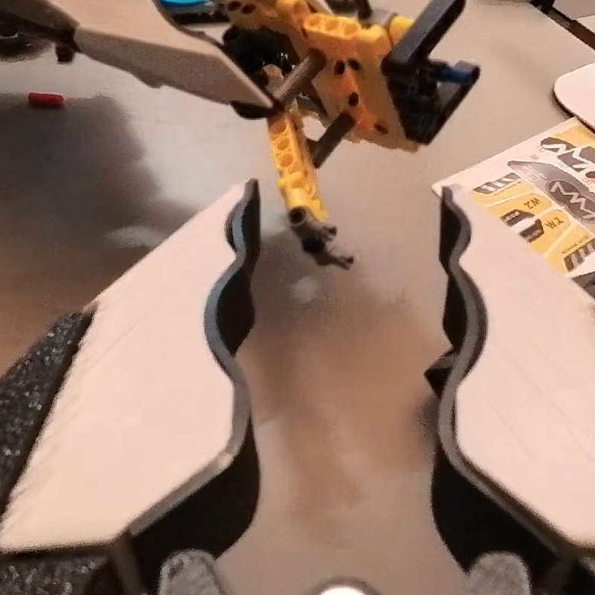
nearer the camera? pixel (468, 475) or pixel (519, 195) -> Pixel (468, 475).
Would you say pixel (160, 272) lies more than 6.6 cm from where the camera is? -> Yes.
distance from camera to pixel (254, 559)? Measure in centimeters. -> 19.2 cm.
Am I right that pixel (235, 550) is closer to the camera than pixel (75, 111), or not? -> Yes.
Depth reading at pixel (79, 205)? Measure in centimeters. -> 27.0 cm.
How much is the distance from pixel (79, 205) to pixel (75, 111)? Measure in centimeters. -> 6.8 cm.
What is the Euclidean distance between pixel (519, 195) and pixel (254, 559)? Measure in centimeters. -> 21.5 cm.
Distance, pixel (160, 272) to pixel (235, 550)? Measure in centimeters. -> 11.9 cm.
